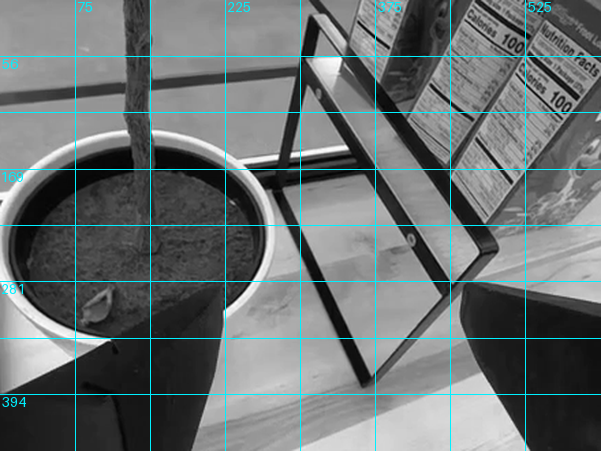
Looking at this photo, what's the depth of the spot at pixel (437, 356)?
36.0 cm

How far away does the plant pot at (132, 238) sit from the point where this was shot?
23.5 cm

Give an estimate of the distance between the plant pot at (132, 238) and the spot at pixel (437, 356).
25.7 cm

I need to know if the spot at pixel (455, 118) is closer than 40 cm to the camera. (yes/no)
yes

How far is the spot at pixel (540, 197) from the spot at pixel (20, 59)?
203.7 cm

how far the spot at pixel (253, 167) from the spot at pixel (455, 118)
23.1 cm

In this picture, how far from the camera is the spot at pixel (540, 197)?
22.4 cm

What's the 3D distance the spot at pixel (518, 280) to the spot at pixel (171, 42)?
196.9 cm

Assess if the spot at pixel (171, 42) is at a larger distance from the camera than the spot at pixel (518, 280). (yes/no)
yes

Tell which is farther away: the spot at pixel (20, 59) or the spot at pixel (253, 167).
the spot at pixel (20, 59)

